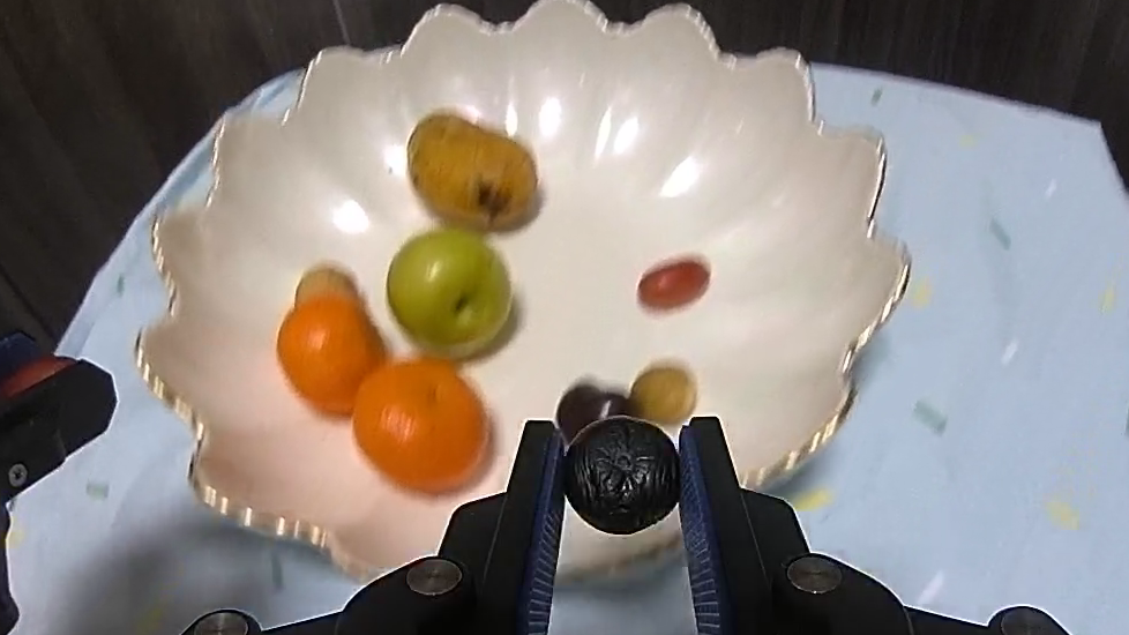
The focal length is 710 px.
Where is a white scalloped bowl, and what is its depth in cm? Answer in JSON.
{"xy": [668, 149], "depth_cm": 33.0}
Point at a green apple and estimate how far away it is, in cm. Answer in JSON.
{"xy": [450, 289], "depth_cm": 24.8}
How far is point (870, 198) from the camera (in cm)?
24.9
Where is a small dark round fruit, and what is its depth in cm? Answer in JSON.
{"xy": [623, 461], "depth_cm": 11.6}
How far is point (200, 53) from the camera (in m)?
0.441
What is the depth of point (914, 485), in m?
0.232
